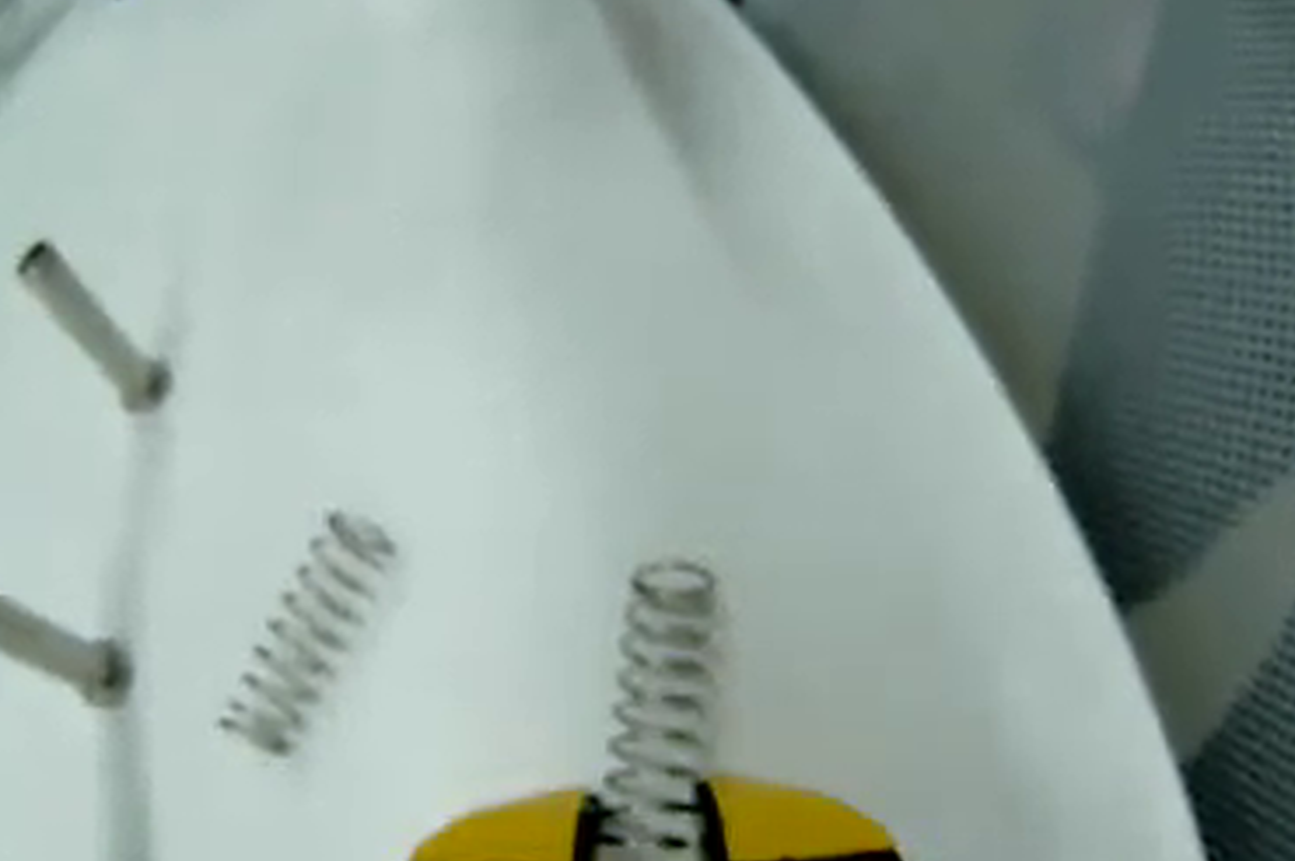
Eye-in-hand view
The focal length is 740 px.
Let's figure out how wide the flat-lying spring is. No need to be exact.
18 mm.
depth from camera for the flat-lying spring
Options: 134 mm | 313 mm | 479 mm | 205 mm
134 mm
